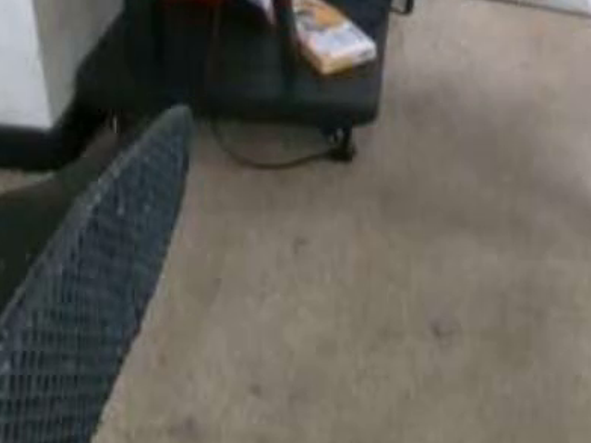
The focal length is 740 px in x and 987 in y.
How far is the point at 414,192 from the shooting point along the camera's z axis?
3.288 feet

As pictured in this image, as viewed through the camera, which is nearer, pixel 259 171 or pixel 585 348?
pixel 585 348

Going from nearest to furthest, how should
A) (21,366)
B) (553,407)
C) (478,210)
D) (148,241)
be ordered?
(21,366), (148,241), (553,407), (478,210)

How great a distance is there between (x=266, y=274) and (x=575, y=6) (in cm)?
86.1

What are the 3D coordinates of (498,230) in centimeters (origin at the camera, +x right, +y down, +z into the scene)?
(27.0, 1.1, 94.6)

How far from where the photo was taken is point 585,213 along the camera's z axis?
37.62 inches

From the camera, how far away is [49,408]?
0.08 metres

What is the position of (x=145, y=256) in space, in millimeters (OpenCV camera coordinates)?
(-19, 3, 103)

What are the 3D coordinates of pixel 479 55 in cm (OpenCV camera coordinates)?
(33.6, -22.4, 127.8)

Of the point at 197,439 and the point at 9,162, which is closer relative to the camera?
the point at 197,439

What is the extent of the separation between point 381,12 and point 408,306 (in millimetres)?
480

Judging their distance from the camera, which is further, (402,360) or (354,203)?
(354,203)

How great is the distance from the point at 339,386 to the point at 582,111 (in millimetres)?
614

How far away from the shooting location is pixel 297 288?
0.89m

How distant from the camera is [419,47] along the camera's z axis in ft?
4.25

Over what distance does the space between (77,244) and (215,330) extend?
0.77 meters

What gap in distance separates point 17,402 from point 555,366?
2.527 feet

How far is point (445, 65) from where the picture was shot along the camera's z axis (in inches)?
49.21

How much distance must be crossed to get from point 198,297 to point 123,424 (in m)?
0.15

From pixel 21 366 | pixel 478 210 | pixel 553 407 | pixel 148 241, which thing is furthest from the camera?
pixel 478 210

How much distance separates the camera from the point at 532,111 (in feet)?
3.76

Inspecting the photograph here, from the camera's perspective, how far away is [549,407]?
73.5 centimetres

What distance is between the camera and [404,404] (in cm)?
75.9
